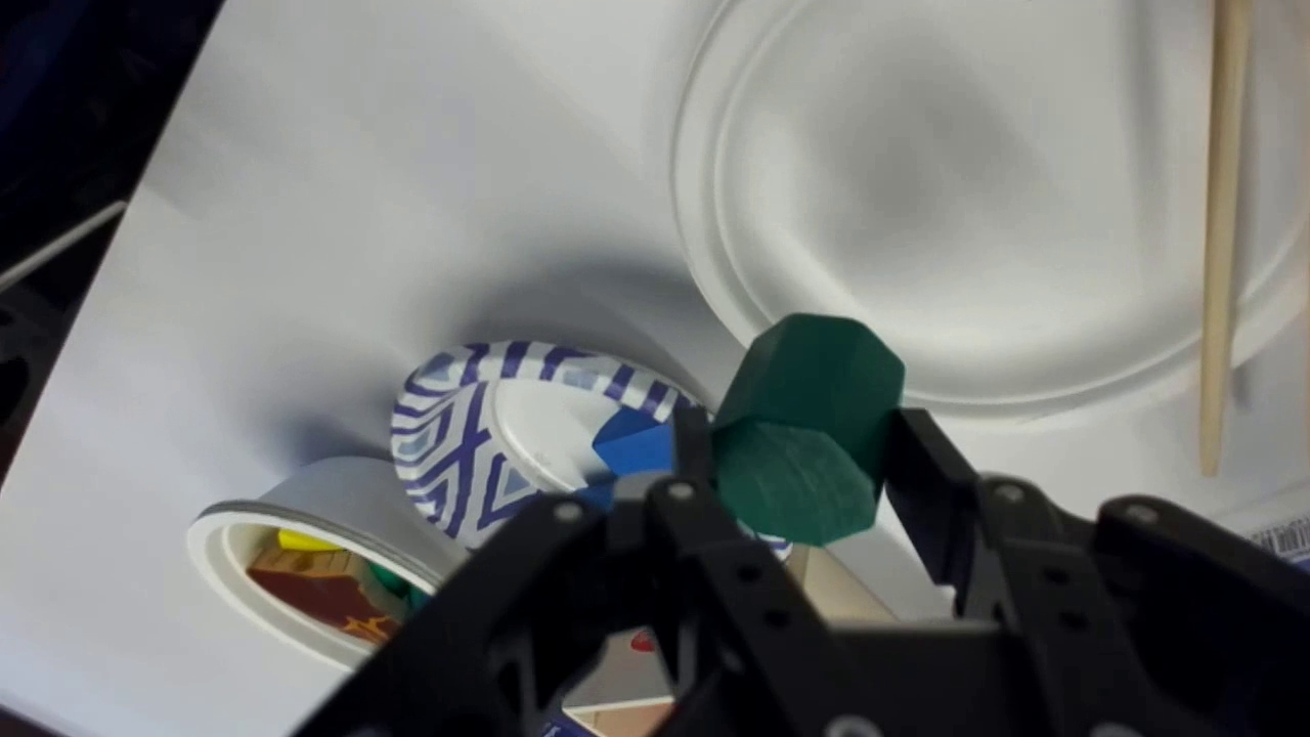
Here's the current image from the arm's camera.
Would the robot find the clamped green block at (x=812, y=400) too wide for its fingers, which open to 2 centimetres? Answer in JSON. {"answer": true}
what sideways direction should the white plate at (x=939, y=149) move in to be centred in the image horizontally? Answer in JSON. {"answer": "left"}
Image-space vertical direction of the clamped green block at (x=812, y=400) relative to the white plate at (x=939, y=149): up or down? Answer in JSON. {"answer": "down"}
